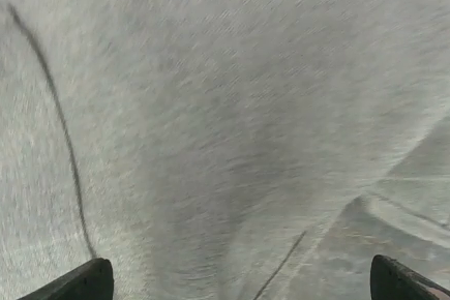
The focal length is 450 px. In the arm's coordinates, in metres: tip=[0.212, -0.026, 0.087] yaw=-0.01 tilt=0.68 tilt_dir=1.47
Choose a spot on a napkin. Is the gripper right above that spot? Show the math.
Napkin: pixel (162, 118)
Where the gripper would land: (229, 219)
Error right in the picture ~ -0.030 m
Error up in the picture ~ 0.050 m
Picture right, in the arm's axes = (cos(yaw), sin(yaw)) = (cos(-0.01), sin(-0.01)) = (1.000, -0.010)
Picture up, in the arm's axes = (-sin(yaw), cos(yaw)) = (0.010, 1.000)
Move = error right * picture right + error up * picture up = -0.030 * (1.000, -0.010) + 0.050 * (0.010, 1.000) = (-0.029, 0.050) m
Target = tip + move = (0.212, -0.026) + (-0.029, 0.050) = (0.183, 0.024) m
Distance to move = sqrt((-0.029)**2 + 0.050**2) = 0.058 m
Lined up (within 0.02 m)? 0.058 >= 0.02, so no
